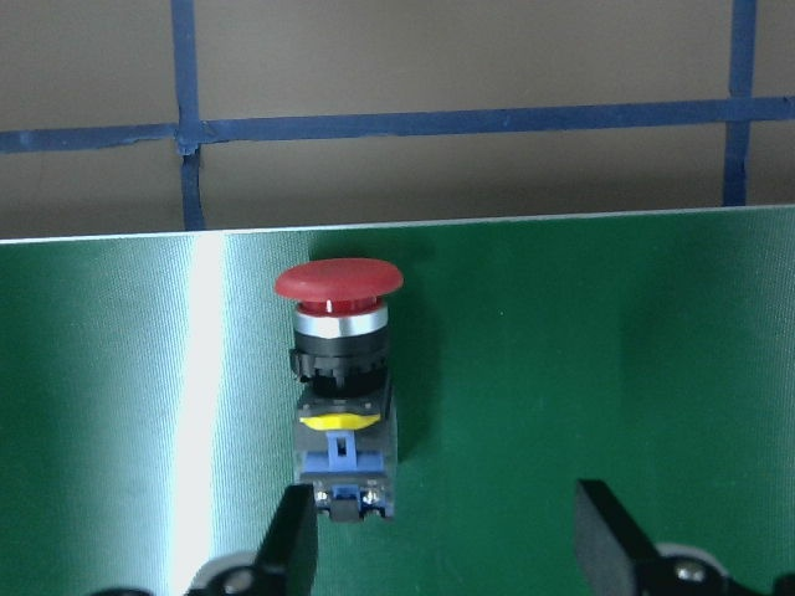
Prompt: Determine the displacement, expressed in the gripper frame, that brings the fingertips to the red-capped button.
Response: left by 3.0 centimetres, up by 5.9 centimetres and forward by 2.1 centimetres

